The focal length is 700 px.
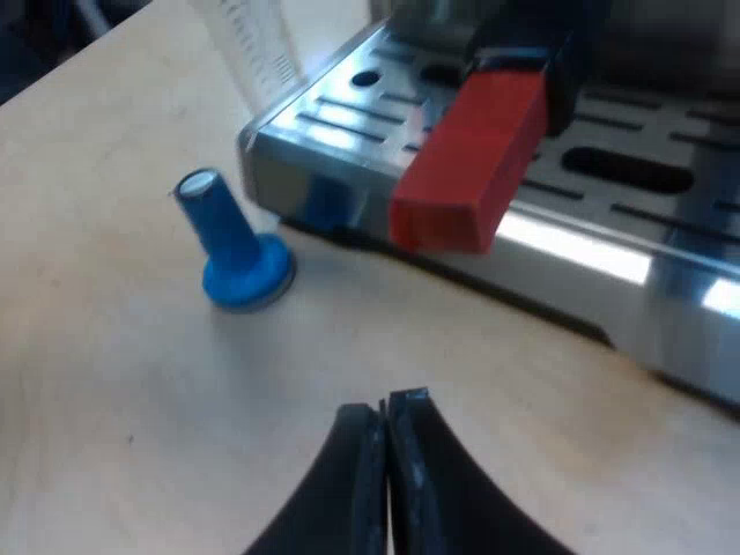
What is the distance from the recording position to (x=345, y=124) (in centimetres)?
37.2

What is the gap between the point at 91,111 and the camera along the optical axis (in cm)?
59.8

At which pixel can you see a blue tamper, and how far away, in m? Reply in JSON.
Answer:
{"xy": [232, 250], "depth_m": 0.364}

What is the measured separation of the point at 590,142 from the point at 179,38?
0.466 metres

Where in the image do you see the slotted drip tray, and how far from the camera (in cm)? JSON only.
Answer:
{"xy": [600, 250], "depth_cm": 26.9}

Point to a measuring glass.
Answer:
(249, 46)

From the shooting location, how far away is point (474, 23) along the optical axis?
39.3 cm

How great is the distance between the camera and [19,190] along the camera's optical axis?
53.9cm

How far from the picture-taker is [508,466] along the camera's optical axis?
28.0 cm

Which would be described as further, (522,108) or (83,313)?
(83,313)

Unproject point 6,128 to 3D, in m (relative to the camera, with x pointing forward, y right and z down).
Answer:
(0.622, -0.327, -0.141)

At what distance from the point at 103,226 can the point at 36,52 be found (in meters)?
2.070

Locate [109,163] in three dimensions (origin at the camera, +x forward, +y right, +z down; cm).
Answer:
(52.9, -20.2, -9.4)

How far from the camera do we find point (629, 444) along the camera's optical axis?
273 mm

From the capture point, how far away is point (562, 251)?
0.278 metres

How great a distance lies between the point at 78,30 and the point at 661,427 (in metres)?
2.588

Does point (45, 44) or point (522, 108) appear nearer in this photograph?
point (522, 108)

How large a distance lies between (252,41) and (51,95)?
11.79 inches

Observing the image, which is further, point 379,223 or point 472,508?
point 379,223

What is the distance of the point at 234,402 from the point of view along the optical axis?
34.0 centimetres
